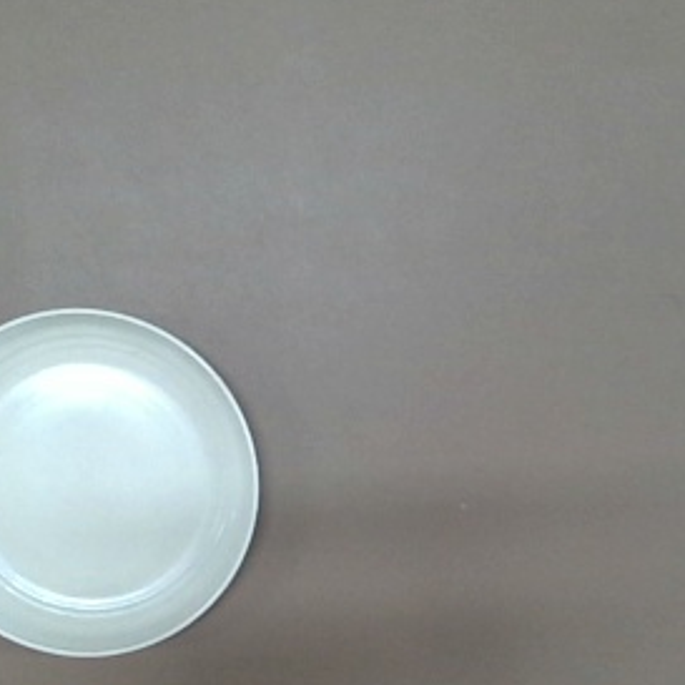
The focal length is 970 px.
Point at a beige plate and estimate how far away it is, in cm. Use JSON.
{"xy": [84, 483], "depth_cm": 56.8}
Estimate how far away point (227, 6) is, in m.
0.532
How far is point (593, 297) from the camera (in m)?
0.556
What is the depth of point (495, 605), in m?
0.582
